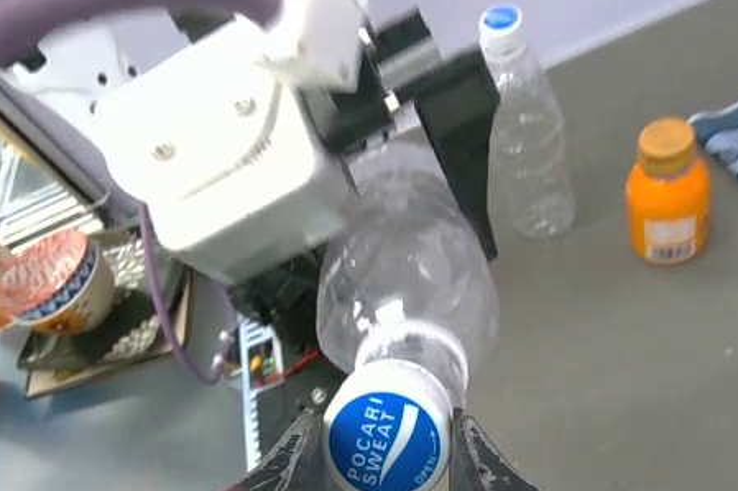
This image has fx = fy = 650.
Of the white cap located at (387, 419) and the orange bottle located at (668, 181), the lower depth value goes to the white cap.
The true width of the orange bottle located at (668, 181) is 0.06 metres.
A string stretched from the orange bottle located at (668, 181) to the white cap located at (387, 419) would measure 0.42 metres.
